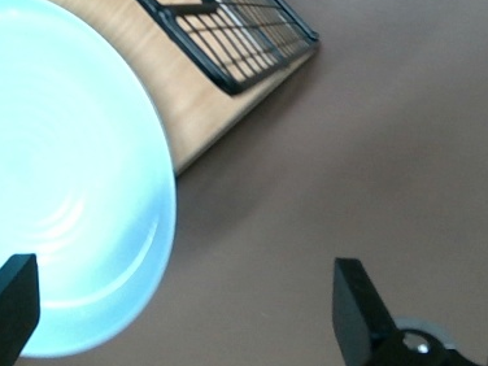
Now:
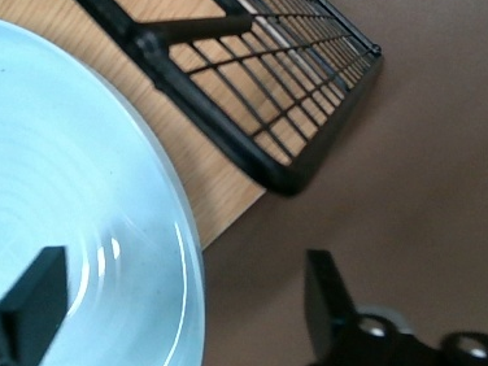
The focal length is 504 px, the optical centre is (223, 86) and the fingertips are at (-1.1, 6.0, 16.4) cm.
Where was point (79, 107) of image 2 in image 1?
[88, 62]
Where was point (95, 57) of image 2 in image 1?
[101, 26]
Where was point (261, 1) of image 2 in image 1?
out of view
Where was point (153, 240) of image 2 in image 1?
[139, 164]
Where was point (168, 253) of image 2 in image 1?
[149, 172]
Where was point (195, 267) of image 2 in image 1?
[169, 182]
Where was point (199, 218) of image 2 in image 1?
[173, 147]
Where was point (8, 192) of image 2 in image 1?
[26, 127]
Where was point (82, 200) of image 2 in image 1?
[85, 133]
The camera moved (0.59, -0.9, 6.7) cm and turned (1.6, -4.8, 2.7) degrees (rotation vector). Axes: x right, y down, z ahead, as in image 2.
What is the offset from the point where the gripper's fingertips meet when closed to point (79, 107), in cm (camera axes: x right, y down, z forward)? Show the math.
Match in image 1: (88, 62)
Lens distortion: small
With the camera's turn undone = (88, 62) rotated by (-1.6, 4.8, -2.7) degrees = (132, 82)
Parallax in x = 132 - 79 = 53 px
Pixels from centre = 132 - 223 = -91 px
Depth = (focal length × move right - pixels from centre × move ahead) / parallax = (504 × 0.59 - (-91) × 6.7) / 53 = (297.36 - (-609.7)) / 53 = 907.06 / 53 = 17.1 cm
Right of the camera = (x - centre x) × depth / focal length = (79 - 223) × 17.1 / 504 = -4.9 cm
Down from the camera = (y - centre y) × depth / focal length = (107 - 86) × 17.1 / 504 = 0.7 cm
Offset = (right, down, depth) - fingertips = (-4.9, 0.7, 17.1) - (-1.1, 6.0, 16.4) = (-3.8, -5.3, 0.7) cm
Between the fingers? no
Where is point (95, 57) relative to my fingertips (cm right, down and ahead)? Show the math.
Match in image 1: (101, 26)
Lens distortion: small
With the camera's turn undone = (101, 26) rotated by (-1.6, 4.8, -2.7) degrees = (143, 46)
Parallax in x = 143 - 95 = 48 px
Pixels from centre = 143 - 223 = -80 px
Depth = (focal length × move right - pixels from centre × move ahead) / parallax = (504 × 0.59 - (-80) × 6.7) / 48 = (297.36 - (-536)) / 48 = 833.36 / 48 = 17.4 cm
Right of the camera = (x - centre x) × depth / focal length = (95 - 223) × 17.4 / 504 = -4.4 cm
Down from the camera = (y - centre y) × depth / focal length = (57 - 86) × 17.4 / 504 = -1.0 cm
Offset = (right, down, depth) - fingertips = (-4.4, -1.0, 17.4) - (-1.1, 6.0, 16.4) = (-3.3, -7.0, 1.0) cm
Between the fingers? no
